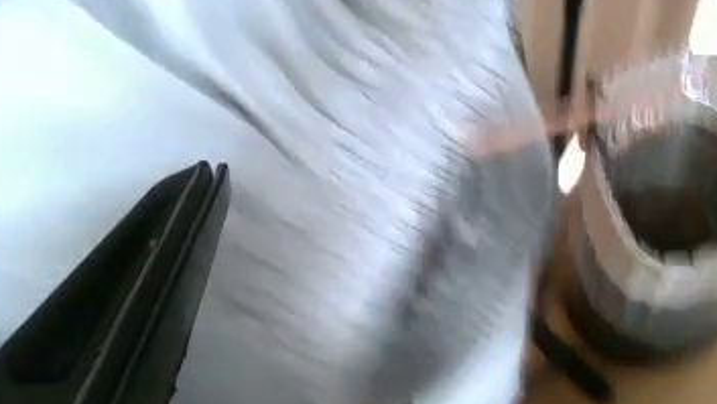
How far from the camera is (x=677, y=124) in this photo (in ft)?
4.047

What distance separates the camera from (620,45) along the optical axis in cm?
129.4

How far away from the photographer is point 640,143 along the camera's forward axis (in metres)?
1.226

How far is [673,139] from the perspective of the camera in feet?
4.073

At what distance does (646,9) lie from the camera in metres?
1.285

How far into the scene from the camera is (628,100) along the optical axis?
1.103 m
